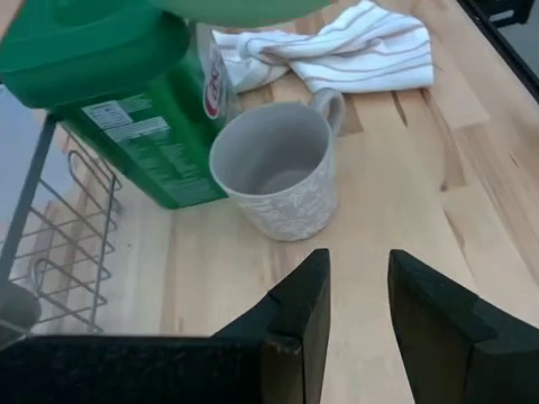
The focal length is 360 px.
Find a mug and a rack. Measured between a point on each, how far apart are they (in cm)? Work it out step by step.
Mug: at (272, 161), depth ≈ 37.3 cm
Rack: at (45, 250), depth ≈ 40.2 cm
Difference in the image plane ≈ 27.5 cm
Depth difference = 40.2 - 37.3 = 2.9 cm
Total distance = sqrt(difference in the image plane^2 + depth difference^2) = sqrt(27.5^2 + 2.9^2) = 27.7 cm
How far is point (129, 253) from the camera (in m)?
0.380
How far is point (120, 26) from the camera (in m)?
0.251
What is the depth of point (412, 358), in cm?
8.3
